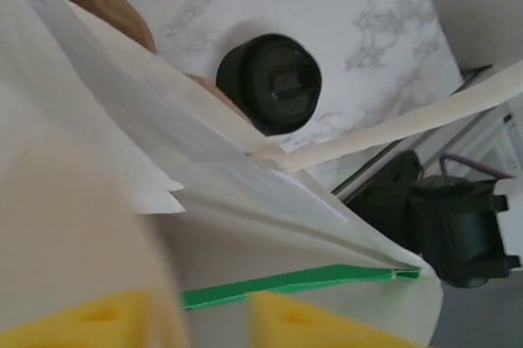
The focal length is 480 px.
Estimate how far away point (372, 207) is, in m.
0.475
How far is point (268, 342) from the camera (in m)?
0.075
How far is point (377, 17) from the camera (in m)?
0.543
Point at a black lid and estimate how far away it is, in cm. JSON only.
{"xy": [269, 76], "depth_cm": 40.7}
